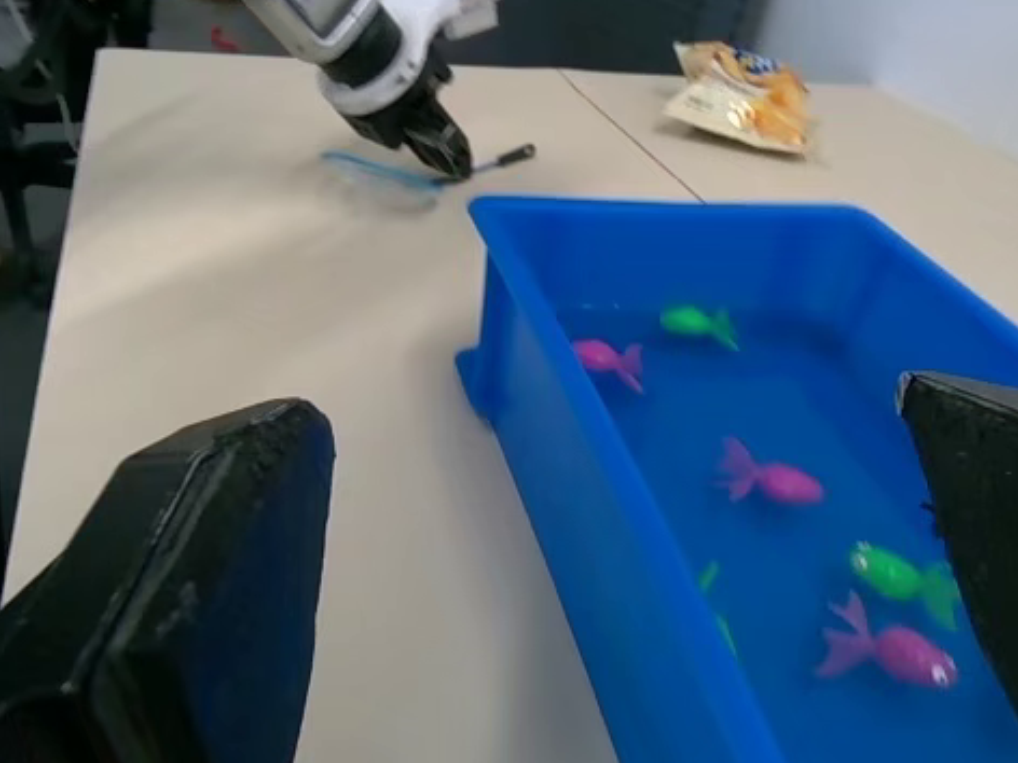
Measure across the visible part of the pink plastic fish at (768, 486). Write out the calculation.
Physical size ~ 3.5 cm
Endpoints: (720, 463), (801, 503)
Apparent size = sqrt((801 - 720)**2 + (503 - 463)**2) = 90 px
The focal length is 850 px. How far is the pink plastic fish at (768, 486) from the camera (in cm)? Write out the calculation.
Depth = focal length * physical size / apparent size = 850 * 3.5 / 90 = 33.1 cm
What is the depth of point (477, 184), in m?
0.542
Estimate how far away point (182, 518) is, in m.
0.065
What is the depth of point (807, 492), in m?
0.318
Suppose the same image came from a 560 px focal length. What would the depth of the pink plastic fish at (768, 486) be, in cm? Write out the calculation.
Depth = focal length * physical size / apparent size = 560 * 3.5 / 90 = 21.8 cm
